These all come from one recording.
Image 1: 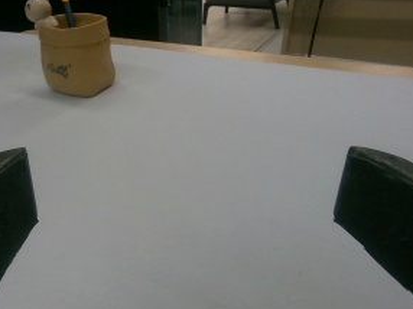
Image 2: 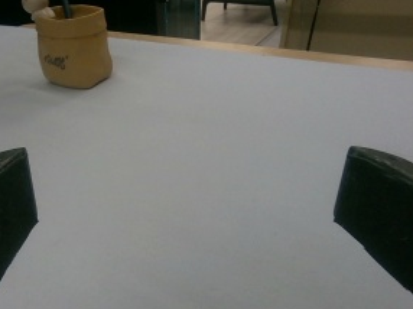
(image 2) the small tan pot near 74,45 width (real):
3.0in
